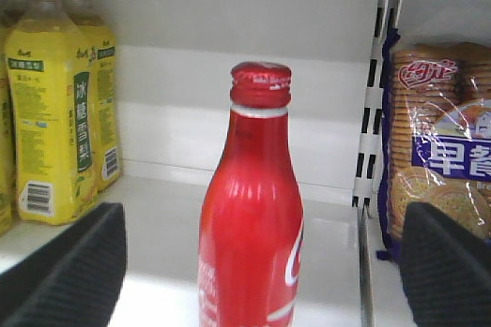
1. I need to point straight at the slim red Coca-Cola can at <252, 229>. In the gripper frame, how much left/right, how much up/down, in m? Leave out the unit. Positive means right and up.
-0.005, -0.056
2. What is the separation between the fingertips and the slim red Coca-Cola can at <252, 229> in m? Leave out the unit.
0.100
